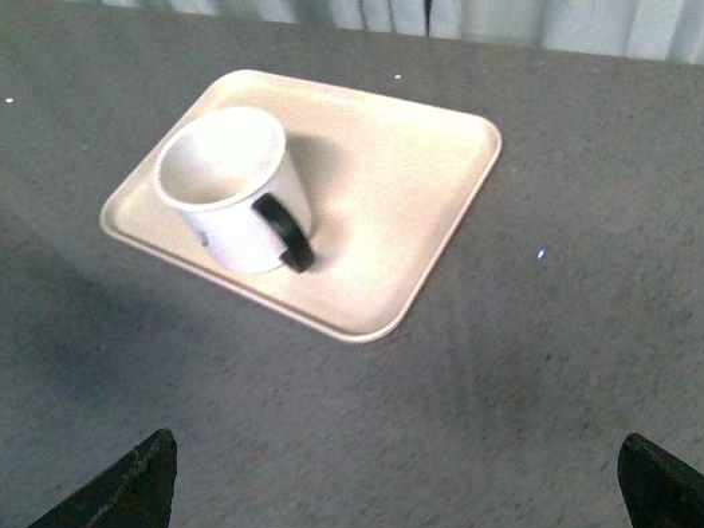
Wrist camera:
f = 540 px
**Question:** How should I move, left or right, to get my gripper in line with the mug?
**Answer:** Left

**Question:** how far do I still have to push forward to be even with the mug
I need it in centimeters. Roughly is fine.
**Answer:** 33 cm

